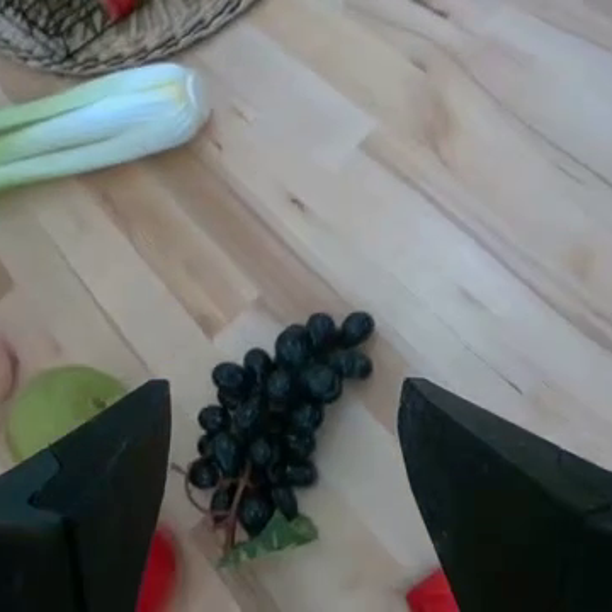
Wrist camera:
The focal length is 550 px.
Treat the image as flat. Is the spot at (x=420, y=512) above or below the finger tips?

below

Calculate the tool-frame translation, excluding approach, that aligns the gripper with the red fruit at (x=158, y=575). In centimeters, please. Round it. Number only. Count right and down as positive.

(-5, 18)

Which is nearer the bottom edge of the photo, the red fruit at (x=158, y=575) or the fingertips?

the red fruit at (x=158, y=575)

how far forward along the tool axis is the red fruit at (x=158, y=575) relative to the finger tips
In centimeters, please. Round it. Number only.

13

